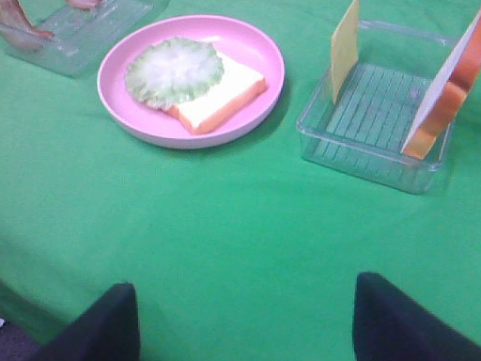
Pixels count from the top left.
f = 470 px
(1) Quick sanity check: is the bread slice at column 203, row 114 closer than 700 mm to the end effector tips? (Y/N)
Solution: Y
